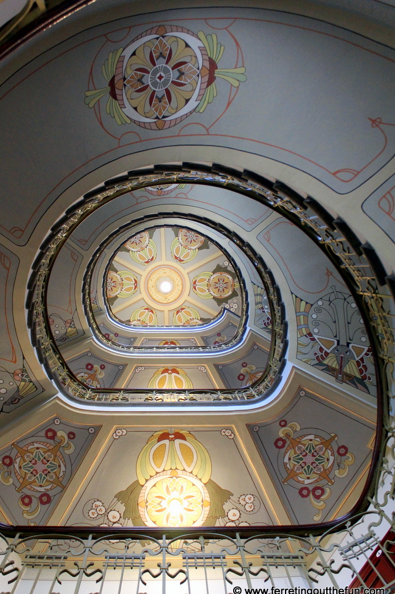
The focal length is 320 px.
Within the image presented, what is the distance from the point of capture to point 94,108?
345cm

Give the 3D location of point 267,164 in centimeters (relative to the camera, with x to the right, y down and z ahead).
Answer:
(86, -162, 388)

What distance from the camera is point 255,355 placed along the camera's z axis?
9556 mm

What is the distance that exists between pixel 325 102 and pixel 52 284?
7.37 m

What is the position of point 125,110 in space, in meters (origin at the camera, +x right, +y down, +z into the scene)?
(-0.80, -2.07, 3.50)

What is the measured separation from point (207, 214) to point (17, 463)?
21.3 ft

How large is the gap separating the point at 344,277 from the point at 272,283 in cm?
258

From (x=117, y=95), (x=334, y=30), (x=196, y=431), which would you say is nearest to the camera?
(x=334, y=30)

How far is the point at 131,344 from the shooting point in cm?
1199

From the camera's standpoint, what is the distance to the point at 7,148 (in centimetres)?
361

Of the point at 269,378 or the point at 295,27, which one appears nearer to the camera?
the point at 295,27

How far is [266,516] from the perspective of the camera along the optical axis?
571 cm

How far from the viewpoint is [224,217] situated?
751 cm

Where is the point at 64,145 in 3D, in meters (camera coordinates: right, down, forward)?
(-1.57, -1.79, 3.73)

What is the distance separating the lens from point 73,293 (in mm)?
8940

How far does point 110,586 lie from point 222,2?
747cm

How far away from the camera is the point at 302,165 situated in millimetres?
3702

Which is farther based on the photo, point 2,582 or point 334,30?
point 2,582

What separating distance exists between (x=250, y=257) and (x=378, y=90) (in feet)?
15.7

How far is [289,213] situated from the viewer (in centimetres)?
489

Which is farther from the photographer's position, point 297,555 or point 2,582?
point 2,582

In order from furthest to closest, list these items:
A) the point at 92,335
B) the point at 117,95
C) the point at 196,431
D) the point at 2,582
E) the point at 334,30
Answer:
the point at 92,335 → the point at 196,431 → the point at 2,582 → the point at 117,95 → the point at 334,30

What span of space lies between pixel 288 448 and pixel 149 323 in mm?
10114
